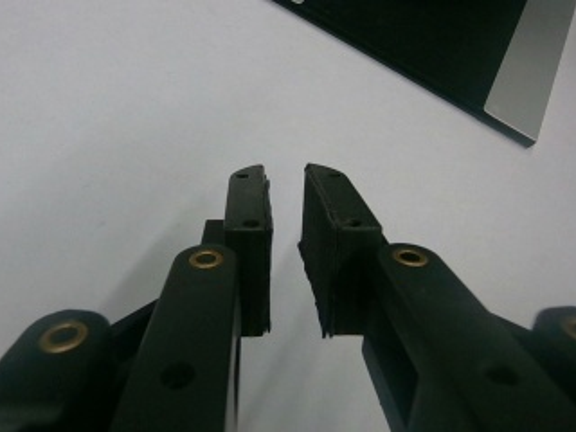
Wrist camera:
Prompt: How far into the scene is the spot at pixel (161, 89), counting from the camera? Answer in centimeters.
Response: ~15.8 cm.

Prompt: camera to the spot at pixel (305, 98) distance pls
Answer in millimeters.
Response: ~174 mm.

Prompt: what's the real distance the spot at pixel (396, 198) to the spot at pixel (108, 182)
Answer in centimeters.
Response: ~11.1 cm.

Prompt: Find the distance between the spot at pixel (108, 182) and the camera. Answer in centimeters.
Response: ~13.4 cm.

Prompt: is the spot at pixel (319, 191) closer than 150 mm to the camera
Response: Yes.

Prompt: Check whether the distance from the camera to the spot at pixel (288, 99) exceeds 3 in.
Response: Yes.

